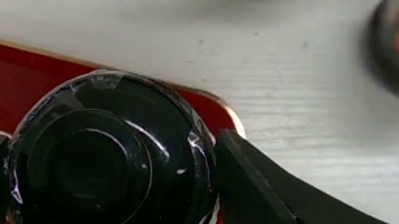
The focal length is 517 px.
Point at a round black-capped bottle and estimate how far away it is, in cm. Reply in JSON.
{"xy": [111, 198], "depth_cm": 12.0}
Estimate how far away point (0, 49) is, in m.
0.32
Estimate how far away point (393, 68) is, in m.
0.25
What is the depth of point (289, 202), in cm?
9.0
